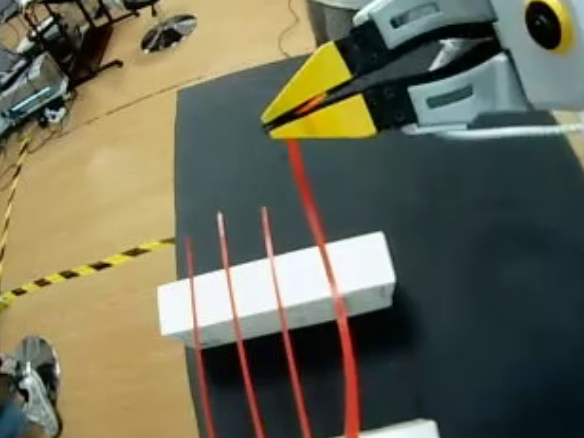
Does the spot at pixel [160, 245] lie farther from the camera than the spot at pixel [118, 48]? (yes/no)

No.

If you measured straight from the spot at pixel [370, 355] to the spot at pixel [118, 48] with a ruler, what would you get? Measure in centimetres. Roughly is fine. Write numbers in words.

Two hundred sixty-two centimetres.

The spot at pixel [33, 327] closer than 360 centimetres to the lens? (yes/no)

Yes.

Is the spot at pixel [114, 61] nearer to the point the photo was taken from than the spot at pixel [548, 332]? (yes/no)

No.

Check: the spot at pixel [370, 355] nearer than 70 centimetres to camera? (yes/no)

Yes.

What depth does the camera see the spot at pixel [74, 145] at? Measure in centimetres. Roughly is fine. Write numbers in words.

One hundred ninety-nine centimetres.

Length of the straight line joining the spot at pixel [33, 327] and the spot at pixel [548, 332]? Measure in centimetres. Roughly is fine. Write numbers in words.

One hundred ninety-three centimetres.

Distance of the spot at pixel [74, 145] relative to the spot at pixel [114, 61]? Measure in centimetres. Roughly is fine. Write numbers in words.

Fifty-nine centimetres.

